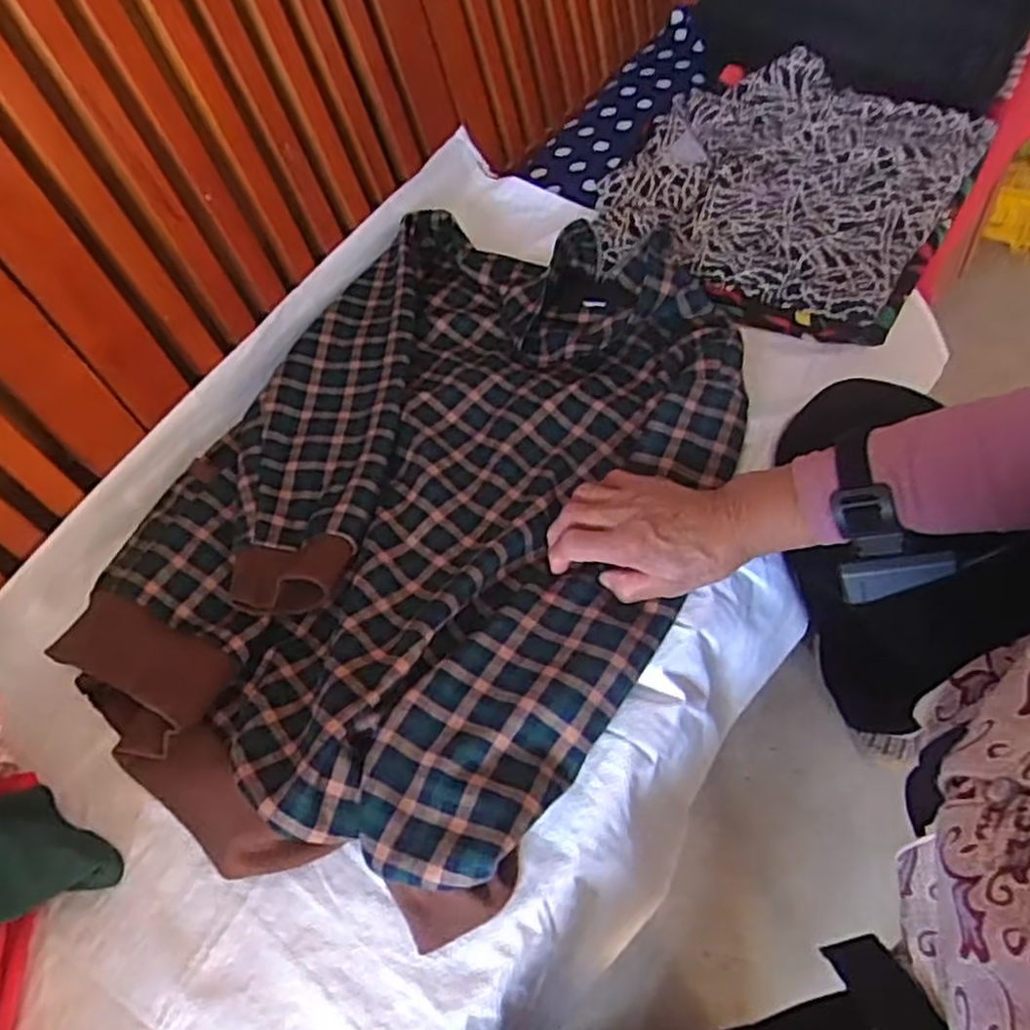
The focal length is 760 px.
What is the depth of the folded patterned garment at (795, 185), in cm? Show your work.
Endpoints: (657, 122), (941, 230)
Physical size ≈ 31.2 cm
Apparent size = sqrt((941 - 657)^2 + (230 - 122)^2) = 304 px
Depth = focal length * physical size / apparent size = 760 * 31.2 / 304 = 78.0 cm
